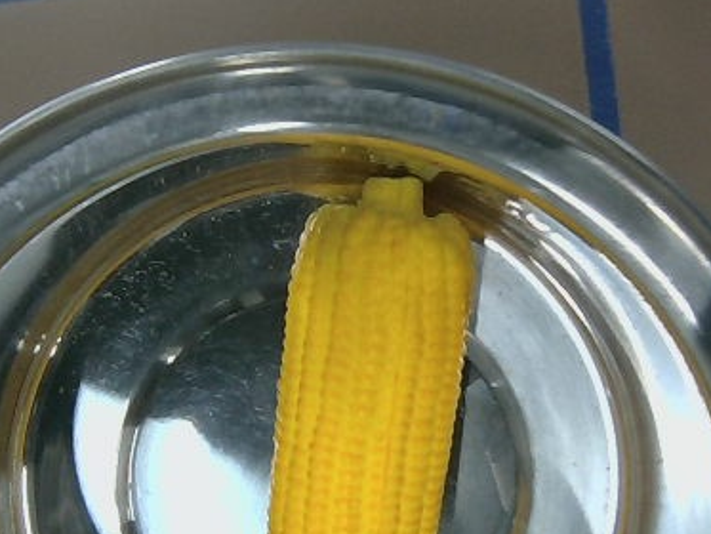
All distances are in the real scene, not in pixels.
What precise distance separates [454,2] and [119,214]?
149 mm

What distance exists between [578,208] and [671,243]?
0.070 ft

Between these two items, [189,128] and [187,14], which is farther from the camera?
[187,14]

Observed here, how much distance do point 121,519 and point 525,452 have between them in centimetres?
13.8

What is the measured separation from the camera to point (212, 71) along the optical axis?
188 mm

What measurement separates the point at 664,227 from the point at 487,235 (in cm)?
8.1

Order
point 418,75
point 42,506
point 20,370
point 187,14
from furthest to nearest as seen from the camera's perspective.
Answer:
point 187,14 → point 42,506 → point 20,370 → point 418,75

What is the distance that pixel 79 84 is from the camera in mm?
322

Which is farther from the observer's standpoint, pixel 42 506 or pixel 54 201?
pixel 42 506

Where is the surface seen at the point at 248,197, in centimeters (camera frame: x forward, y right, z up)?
(26.9, -3.2, 2.1)

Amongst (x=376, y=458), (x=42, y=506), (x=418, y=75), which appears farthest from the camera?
(x=42, y=506)

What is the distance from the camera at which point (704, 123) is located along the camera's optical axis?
0.321 metres

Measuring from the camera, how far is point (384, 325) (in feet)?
0.750

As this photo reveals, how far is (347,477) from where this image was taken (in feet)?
0.764

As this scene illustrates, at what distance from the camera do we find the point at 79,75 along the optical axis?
1.056ft

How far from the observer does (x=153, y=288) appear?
0.927 feet

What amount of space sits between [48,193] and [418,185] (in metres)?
0.093

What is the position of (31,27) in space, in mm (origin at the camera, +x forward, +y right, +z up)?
(321, -116, 85)

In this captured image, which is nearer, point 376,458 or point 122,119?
point 122,119

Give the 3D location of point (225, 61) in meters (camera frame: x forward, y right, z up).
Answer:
(0.188, -0.027, 0.043)

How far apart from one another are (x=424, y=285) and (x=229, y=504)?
12.2 centimetres

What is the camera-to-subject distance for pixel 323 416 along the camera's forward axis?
0.764 ft

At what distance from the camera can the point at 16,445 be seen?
263mm
